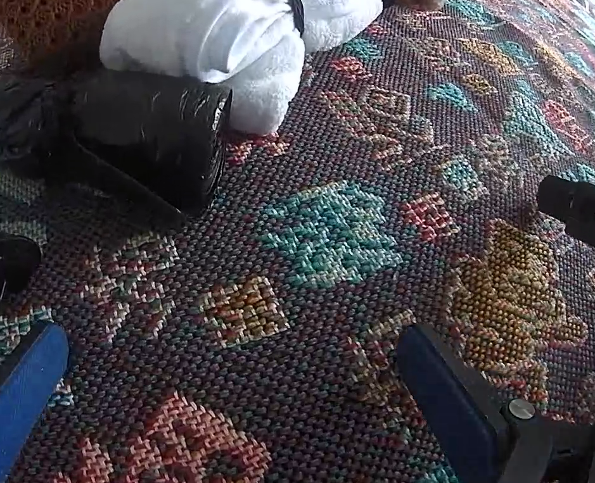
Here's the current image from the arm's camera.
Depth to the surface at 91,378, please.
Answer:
Approx. 9.9 cm
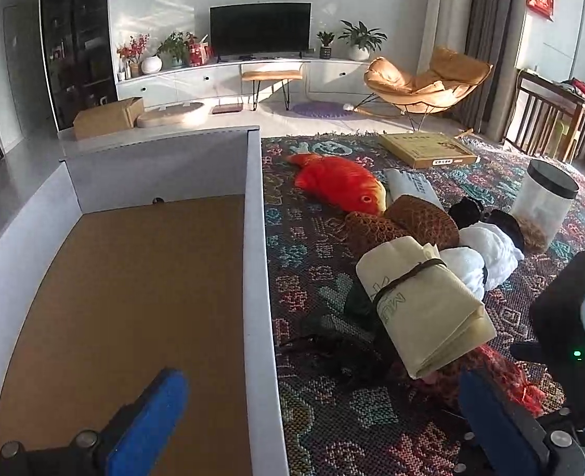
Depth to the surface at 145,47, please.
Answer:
Approx. 243.0 cm
